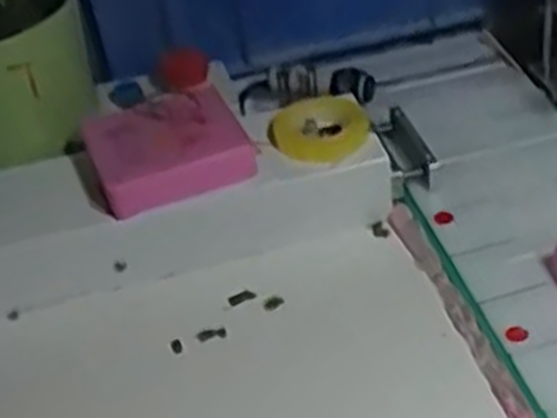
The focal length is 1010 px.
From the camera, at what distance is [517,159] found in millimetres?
592

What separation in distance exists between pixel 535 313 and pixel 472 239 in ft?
0.228

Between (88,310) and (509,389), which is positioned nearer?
(509,389)

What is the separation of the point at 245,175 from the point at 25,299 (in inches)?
5.16

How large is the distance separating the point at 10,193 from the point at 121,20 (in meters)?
0.178

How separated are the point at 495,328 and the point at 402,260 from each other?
7.8 centimetres

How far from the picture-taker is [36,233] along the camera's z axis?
52.8cm

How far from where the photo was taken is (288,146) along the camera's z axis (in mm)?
567

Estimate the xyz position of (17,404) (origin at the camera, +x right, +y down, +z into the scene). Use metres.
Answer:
(-0.139, 0.105, 0.556)

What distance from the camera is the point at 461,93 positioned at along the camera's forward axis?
0.689m

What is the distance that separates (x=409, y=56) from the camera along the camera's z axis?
2.407 feet

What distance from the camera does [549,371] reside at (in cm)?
45.8

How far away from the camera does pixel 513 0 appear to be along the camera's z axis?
2.497 ft

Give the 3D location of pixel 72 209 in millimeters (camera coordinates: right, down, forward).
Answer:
(-107, 0, 543)

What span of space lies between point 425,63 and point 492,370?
1.036 feet

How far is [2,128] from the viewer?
1.883 feet

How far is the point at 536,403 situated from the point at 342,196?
0.164 metres

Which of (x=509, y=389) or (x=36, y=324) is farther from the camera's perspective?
(x=36, y=324)

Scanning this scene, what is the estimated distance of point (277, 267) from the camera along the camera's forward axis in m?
0.559

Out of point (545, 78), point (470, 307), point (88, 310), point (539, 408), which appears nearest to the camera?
point (539, 408)

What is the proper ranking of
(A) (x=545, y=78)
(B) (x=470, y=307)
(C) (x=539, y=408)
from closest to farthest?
(C) (x=539, y=408) → (B) (x=470, y=307) → (A) (x=545, y=78)

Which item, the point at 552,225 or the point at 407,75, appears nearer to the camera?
the point at 552,225

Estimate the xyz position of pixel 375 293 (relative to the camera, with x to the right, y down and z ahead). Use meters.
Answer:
(0.052, 0.045, 0.538)
